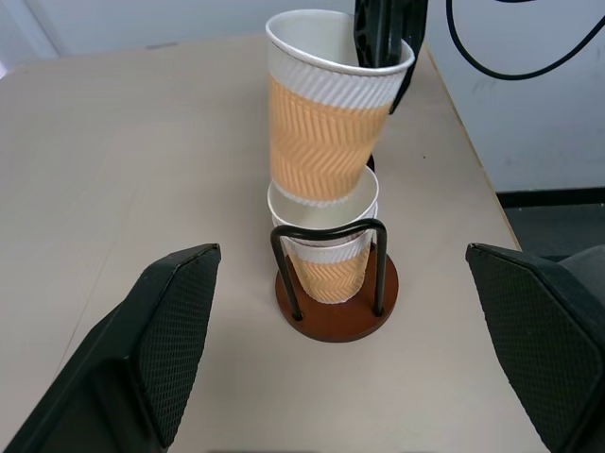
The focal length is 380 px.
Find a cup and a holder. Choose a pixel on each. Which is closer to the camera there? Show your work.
Cup: pixel (328, 103), depth ≈ 17.5 cm
Holder: pixel (335, 323), depth ≈ 29.0 cm
Depths: 17.5 < 29.0
Answer: cup
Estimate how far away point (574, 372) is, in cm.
6.2
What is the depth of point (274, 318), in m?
0.306
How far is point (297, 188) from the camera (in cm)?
22.6
